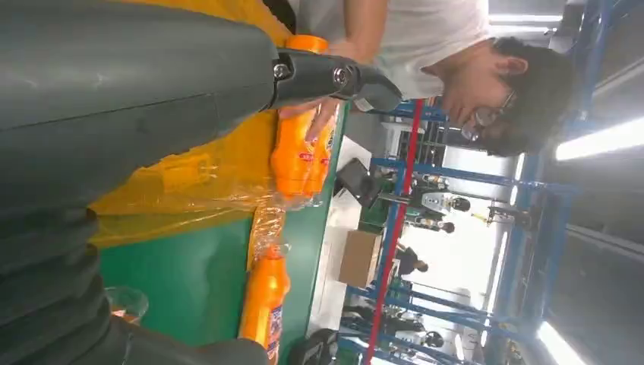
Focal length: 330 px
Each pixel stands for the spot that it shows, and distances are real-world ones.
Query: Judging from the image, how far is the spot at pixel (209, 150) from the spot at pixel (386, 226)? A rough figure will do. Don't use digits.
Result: Two hundred thirty-one centimetres.
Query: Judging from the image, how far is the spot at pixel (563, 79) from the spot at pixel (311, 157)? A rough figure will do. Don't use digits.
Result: Fifty centimetres.
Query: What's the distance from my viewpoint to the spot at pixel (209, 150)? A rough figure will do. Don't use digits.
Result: Forty-one centimetres.
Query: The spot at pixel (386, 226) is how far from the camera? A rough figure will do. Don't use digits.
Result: Two hundred sixty-one centimetres.
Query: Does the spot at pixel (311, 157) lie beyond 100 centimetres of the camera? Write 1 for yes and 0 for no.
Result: 0
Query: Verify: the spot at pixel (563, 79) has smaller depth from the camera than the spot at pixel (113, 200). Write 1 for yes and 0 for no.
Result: 0
